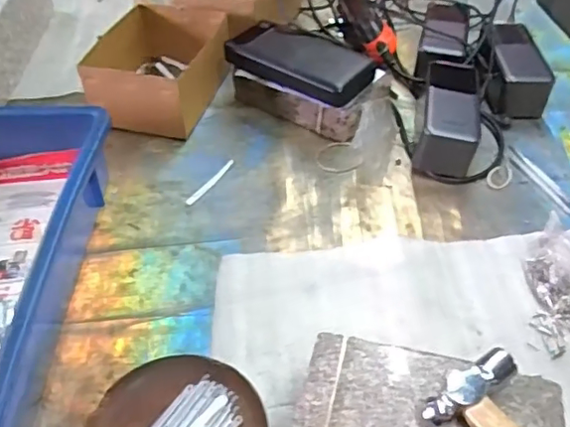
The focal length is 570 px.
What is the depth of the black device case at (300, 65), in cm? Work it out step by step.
Endpoints: (234, 37), (365, 88)
Actual span ~ 15.1 cm
Span in the image = sqrt((365 - 234)**2 + (88 - 37)**2) = 141 px
Distance = focal length * actual span / span in the image = 570 * 15.1 / 141 = 61.0 cm
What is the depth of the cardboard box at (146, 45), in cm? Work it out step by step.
Endpoints: (77, 69), (229, 69)
Actual span ~ 16.9 cm
Span in the image = 229 - 77 = 152 px
Distance = focal length * actual span / span in the image = 570 * 16.9 / 152 = 63.4 cm
